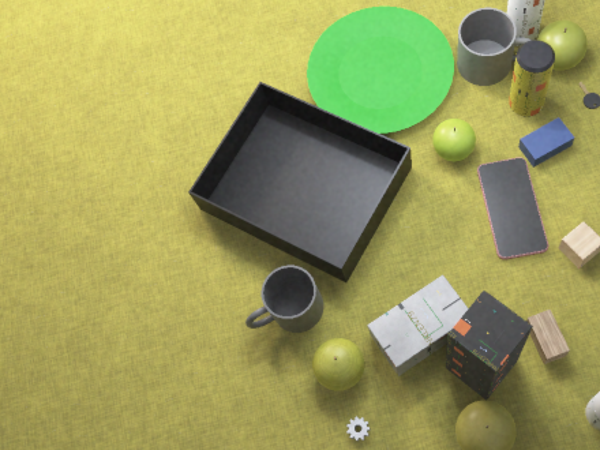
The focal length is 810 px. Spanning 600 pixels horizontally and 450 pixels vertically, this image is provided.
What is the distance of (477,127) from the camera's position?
123.6cm

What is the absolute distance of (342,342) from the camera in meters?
1.090

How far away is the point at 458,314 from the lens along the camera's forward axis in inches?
42.25

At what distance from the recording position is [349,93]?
50.71 inches

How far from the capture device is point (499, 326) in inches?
36.31

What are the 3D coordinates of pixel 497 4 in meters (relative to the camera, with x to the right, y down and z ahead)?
(0.321, -0.359, 1.310)

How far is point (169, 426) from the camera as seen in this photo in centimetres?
114.5

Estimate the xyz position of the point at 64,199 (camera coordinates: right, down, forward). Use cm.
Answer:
(-37.3, -4.0, 130.4)

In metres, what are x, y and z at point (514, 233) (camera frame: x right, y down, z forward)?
(0.310, 0.013, 1.157)

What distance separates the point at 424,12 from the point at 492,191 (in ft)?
1.115

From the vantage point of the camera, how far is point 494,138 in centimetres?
122.5

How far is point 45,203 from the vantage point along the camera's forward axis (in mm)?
1306

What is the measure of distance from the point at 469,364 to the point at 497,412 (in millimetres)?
91

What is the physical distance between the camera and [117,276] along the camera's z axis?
124.1 cm

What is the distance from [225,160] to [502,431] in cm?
57.1
